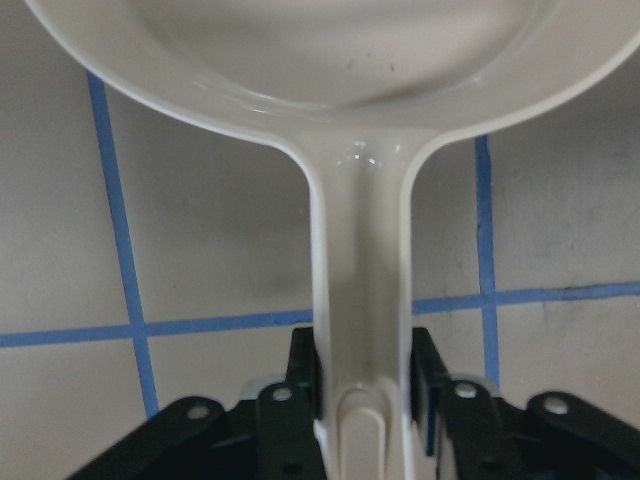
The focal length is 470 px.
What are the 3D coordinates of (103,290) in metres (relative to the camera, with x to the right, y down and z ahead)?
(-0.151, 0.035, 0.314)

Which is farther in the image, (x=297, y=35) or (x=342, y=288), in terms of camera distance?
(x=297, y=35)

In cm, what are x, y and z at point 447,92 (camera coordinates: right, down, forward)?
(4.9, -6.0, 19.3)

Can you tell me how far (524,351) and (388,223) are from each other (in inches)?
8.93

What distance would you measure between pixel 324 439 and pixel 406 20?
160 mm

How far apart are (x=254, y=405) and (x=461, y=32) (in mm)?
163

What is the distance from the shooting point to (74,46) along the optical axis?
14.1 centimetres

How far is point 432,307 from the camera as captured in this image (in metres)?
0.316

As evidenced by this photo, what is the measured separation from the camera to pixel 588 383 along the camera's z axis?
32.7cm

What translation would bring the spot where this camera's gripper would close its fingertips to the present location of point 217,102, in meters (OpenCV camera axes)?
(-0.053, -0.090, 0.018)

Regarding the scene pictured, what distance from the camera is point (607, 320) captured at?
319 millimetres

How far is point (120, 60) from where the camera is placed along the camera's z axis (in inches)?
6.17

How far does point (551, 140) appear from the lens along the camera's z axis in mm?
296

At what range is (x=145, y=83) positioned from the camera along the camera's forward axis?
15.3 cm

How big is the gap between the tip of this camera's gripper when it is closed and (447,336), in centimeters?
17.8

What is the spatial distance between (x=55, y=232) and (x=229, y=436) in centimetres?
26.0

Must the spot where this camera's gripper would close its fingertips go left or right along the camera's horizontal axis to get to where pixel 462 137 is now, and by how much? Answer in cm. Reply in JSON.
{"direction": "right", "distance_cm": 3.1}

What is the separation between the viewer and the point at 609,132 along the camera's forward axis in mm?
295

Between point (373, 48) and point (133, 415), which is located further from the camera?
point (133, 415)

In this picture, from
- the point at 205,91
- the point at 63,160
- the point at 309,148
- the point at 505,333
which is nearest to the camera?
the point at 309,148

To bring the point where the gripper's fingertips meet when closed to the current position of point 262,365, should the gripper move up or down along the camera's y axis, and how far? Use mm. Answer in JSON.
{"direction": "down", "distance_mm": 49}

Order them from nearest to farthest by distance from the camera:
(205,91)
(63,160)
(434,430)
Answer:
(434,430) → (205,91) → (63,160)

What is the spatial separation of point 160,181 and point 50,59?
9.8 centimetres

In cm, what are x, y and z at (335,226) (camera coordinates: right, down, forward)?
(0.2, -0.4, 14.8)

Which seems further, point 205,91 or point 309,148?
point 205,91

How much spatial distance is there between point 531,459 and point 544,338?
24.6 centimetres

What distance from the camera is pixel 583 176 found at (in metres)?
0.300
